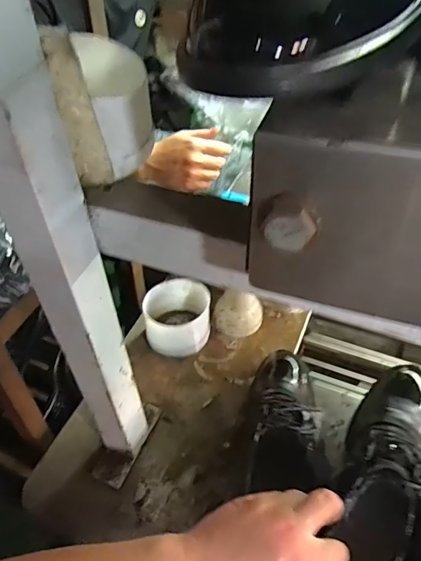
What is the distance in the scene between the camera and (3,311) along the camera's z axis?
43.1 centimetres

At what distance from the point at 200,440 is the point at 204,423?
0.023m

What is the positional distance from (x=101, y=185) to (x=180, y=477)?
0.351 metres

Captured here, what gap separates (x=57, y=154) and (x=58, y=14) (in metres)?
0.711

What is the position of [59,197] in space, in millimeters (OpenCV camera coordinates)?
(-90, -48, 261)

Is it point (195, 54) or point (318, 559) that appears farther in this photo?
point (318, 559)

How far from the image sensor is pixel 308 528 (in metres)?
0.331

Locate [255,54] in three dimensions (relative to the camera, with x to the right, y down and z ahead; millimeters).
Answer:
(14, -74, 155)

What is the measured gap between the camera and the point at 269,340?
2.080ft

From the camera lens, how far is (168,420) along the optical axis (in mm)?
541

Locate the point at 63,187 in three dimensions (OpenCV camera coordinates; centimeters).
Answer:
(-8.8, -5.4, 26.3)

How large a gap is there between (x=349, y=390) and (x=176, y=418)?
22.5 cm

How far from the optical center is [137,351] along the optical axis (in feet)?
2.034

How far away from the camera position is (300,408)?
0.438 m

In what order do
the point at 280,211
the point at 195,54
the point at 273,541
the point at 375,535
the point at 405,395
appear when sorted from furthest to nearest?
the point at 405,395
the point at 375,535
the point at 273,541
the point at 280,211
the point at 195,54

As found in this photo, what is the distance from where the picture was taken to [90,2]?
0.453 metres

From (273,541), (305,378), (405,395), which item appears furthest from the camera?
(305,378)

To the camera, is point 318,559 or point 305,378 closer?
point 318,559

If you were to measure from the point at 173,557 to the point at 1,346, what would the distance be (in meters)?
0.264

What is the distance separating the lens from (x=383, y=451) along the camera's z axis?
0.389 meters

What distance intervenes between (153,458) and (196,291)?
0.758 feet

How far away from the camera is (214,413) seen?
549mm

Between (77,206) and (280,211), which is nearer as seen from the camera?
(280,211)
